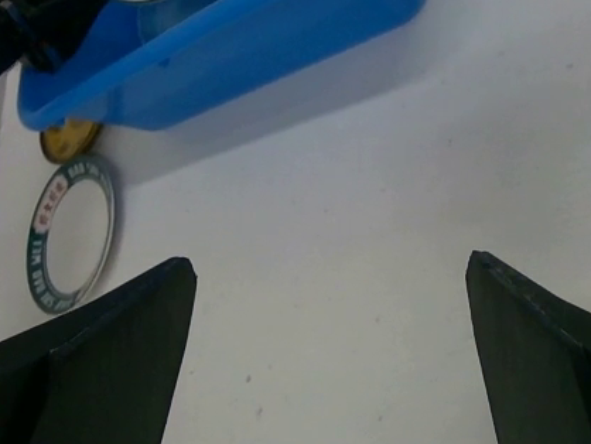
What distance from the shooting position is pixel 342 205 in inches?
16.38

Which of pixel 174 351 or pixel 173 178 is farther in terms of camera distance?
pixel 173 178

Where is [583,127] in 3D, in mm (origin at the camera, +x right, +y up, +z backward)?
(167, 55, -308)

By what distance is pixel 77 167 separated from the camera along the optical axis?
2.198 feet

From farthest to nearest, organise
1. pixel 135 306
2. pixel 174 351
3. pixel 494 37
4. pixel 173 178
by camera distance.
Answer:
pixel 173 178, pixel 494 37, pixel 174 351, pixel 135 306

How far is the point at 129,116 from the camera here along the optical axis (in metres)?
0.524

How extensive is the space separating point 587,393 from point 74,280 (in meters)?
0.635

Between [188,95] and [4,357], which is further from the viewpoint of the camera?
[188,95]

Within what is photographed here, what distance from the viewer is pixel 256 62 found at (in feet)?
1.438

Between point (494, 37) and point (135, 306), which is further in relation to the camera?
point (494, 37)

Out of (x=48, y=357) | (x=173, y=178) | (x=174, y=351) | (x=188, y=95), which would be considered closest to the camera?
(x=48, y=357)

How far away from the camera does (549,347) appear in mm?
86

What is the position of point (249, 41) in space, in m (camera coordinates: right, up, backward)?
(-0.032, 0.129, -0.397)

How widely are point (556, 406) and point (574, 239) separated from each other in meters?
0.248

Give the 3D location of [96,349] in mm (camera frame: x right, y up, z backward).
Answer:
(-33, -21, -97)

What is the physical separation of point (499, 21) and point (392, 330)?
218 mm

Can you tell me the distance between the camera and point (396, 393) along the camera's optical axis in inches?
14.24

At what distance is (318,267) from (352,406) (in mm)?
101

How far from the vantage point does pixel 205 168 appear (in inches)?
20.94

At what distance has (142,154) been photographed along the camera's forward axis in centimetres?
60.7

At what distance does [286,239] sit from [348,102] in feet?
0.389

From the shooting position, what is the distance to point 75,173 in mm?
672

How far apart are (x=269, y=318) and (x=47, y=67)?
0.301 m
